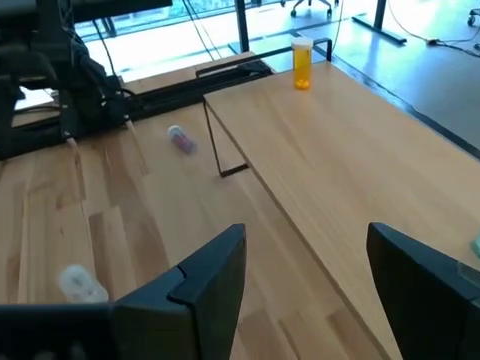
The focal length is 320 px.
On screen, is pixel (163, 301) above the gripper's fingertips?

no

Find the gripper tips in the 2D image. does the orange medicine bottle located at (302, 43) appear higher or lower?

higher

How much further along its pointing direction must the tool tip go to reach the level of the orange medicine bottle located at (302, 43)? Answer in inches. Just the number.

13.0

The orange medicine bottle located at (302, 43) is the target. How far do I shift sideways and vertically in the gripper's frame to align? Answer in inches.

right 0.6, up 2.9

